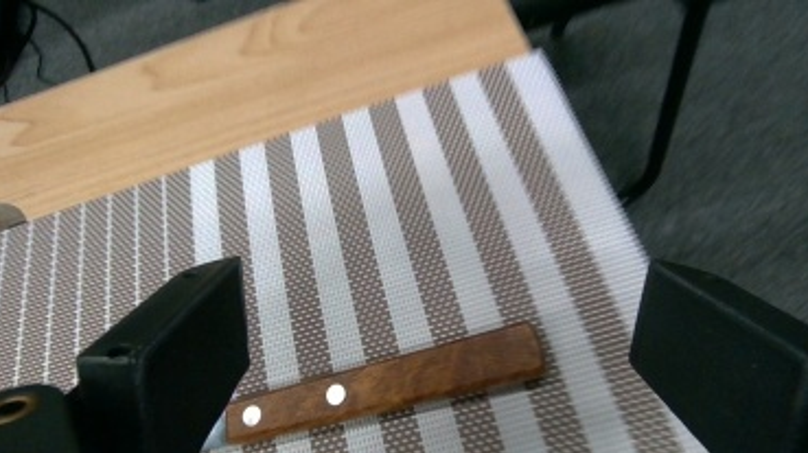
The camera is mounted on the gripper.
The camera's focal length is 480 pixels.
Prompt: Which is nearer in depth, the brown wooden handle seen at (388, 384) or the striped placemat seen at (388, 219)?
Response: Should be the brown wooden handle.

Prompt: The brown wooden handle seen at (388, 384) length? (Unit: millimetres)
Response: around 98 mm

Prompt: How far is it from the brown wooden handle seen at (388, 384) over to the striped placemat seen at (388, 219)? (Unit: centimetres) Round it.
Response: Just about 6 cm.

